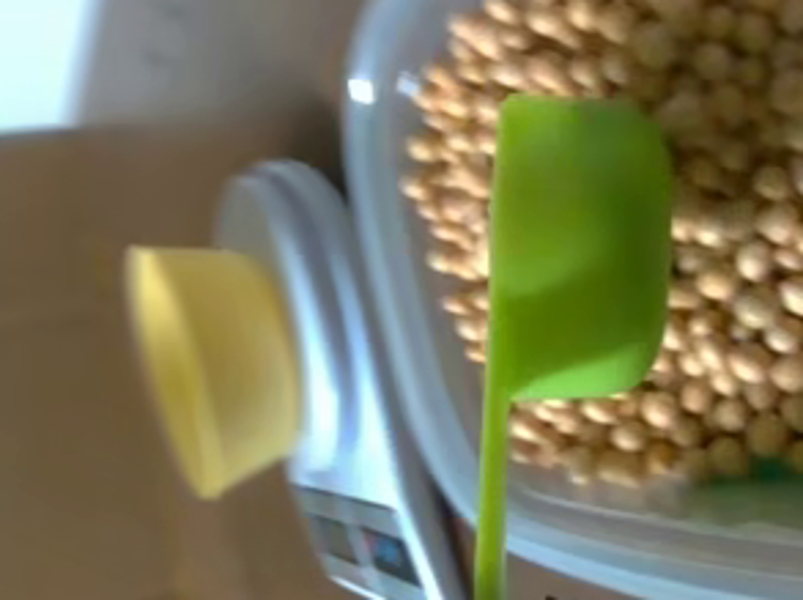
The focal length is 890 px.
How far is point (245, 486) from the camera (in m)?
0.712
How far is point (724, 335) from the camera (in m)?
0.154
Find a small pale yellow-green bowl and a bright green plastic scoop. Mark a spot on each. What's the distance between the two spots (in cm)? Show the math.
Small pale yellow-green bowl: pixel (201, 291), depth: about 36.3 cm
Bright green plastic scoop: pixel (585, 176), depth: about 12.0 cm
Offset across the image: about 12.8 cm
Depth offset = 36.3 - 12.0 = 24.3 cm
Total distance = sqrt(offset across the image^2 + depth offset^2) = sqrt(12.8^2 + 24.3^2) = 27.5 cm
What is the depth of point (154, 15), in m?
0.607
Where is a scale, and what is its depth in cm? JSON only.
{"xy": [360, 480], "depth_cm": 40.5}
